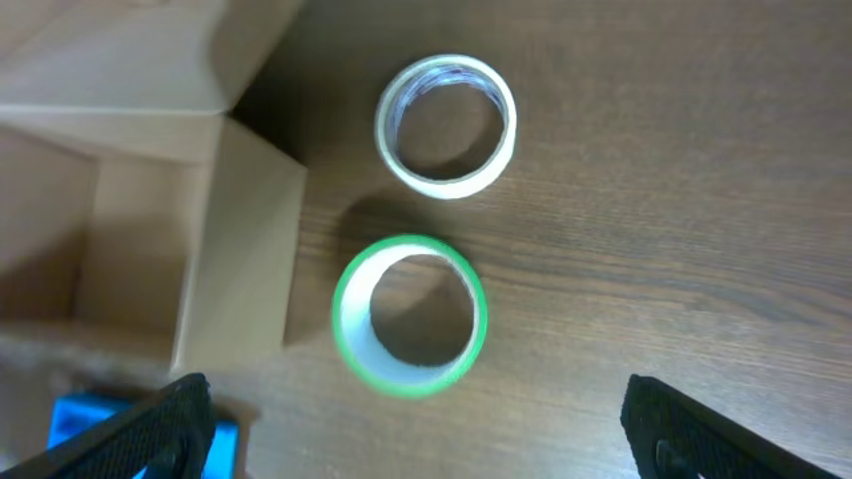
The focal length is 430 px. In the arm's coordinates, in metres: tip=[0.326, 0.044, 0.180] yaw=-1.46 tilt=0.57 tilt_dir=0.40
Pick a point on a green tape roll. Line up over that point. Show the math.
Green tape roll: pixel (404, 379)
Going straight down, the gripper lands at: (471, 332)
Offset right in the picture ≈ -0.041 m
Offset up in the picture ≈ -0.030 m
Picture right, in the arm's axes = (cos(yaw), sin(yaw)) = (cos(-1.46), sin(-1.46)) = (0.111, -0.994)
Picture up, in the arm's axes = (-sin(yaw), cos(yaw)) = (0.994, 0.111)
Move = offset right × picture right + offset up × picture up = -0.041 × (0.111, -0.994) + (-0.030) × (0.994, 0.111) = (-0.034, 0.037) m
Target = tip + move = (0.326, 0.044) + (-0.034, 0.037) = (0.292, 0.081) m
Distance to move = √((-0.034)² + 0.037²) = 0.050 m
Lined up before moving (within 0.02 m)? 0.050 ≥ 0.02, so no
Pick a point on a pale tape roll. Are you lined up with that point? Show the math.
Pale tape roll: pixel (442, 71)
Going straight down, the gripper lands at: (471, 332)
Offset right in the picture ≈ -0.020 m
Offset up in the picture ≈ 0.170 m
Picture right, in the arm's axes = (cos(yaw), sin(yaw)) = (cos(-1.46), sin(-1.46)) = (0.111, -0.994)
Picture up, in the arm's axes = (-sin(yaw), cos(yaw)) = (0.994, 0.111)
Move = offset right × picture right + offset up × picture up = -0.020 × (0.111, -0.994) + 0.170 × (0.994, 0.111) = (0.167, 0.039) m
Target = tip + move = (0.326, 0.044) + (0.167, 0.039) = (0.493, 0.083) m
Distance to move = √(0.167² + 0.039²) = 0.171 m
Lined up (within 0.02 m)? 0.171 ≥ 0.02, so no
